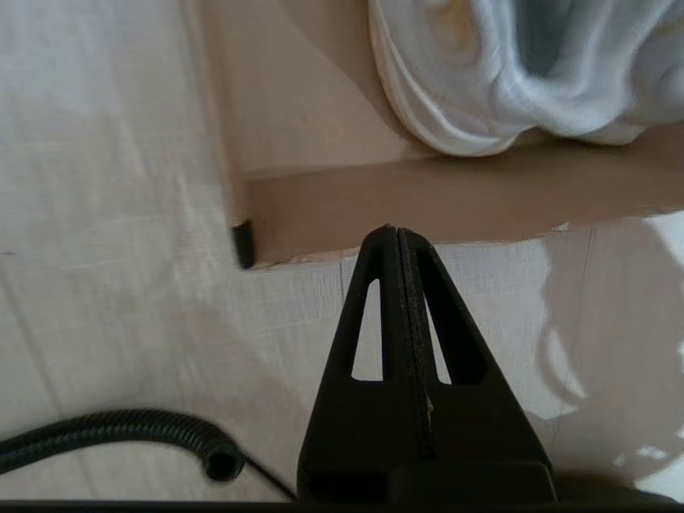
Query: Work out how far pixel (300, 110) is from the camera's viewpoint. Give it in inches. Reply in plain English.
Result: From the lens, pixel (300, 110) is about 10.5 in away.
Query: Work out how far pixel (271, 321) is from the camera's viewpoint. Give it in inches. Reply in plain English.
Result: From the lens, pixel (271, 321) is about 12.5 in away.
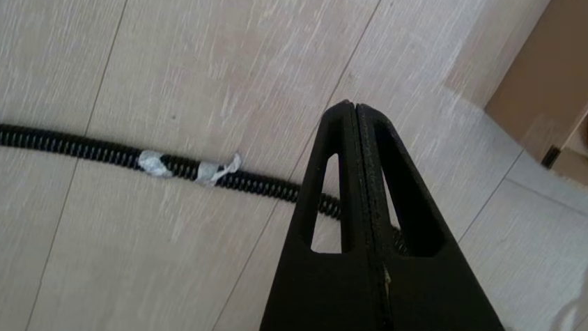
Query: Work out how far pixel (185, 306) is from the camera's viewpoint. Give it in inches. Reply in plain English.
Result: From the lens, pixel (185, 306) is about 20.4 in away.
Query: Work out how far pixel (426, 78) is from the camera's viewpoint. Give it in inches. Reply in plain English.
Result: From the lens, pixel (426, 78) is about 15.6 in away.
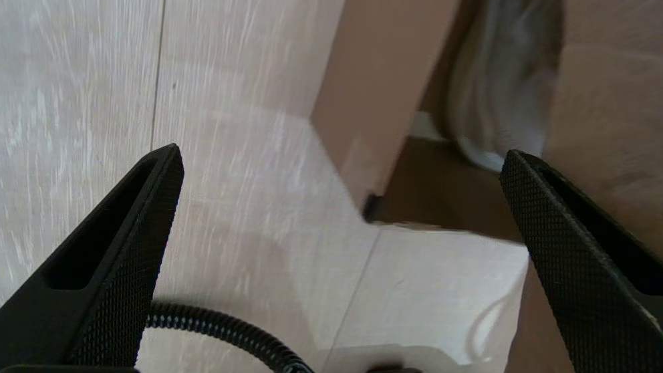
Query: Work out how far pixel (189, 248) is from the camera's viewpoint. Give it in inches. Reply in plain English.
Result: From the lens, pixel (189, 248) is about 13.2 in away.
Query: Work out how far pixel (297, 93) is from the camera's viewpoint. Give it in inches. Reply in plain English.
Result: From the lens, pixel (297, 93) is about 11.6 in away.
